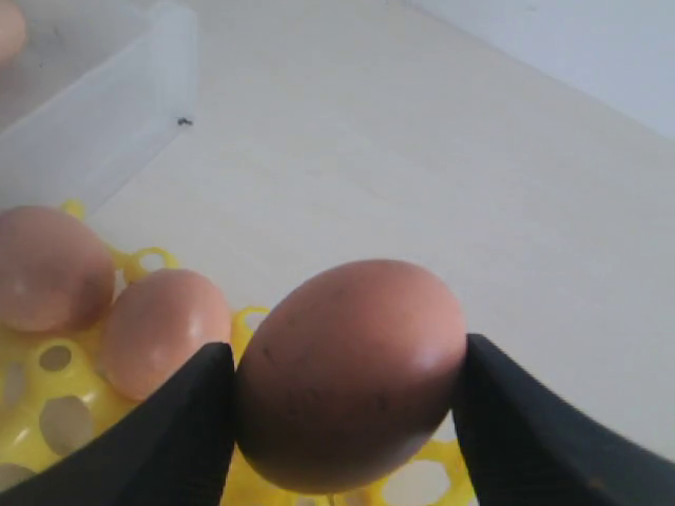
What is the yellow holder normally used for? It is normally used to hold eggs and keep them from rolling or breaking.
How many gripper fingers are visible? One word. Two
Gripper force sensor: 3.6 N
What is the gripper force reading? 3.6 N
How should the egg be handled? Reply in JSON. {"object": "egg", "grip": "gentle", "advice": "Hold it lightly and set it down slowly so the shell doesn't crack."}
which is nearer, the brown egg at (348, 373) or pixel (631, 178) The brown egg at (348, 373).
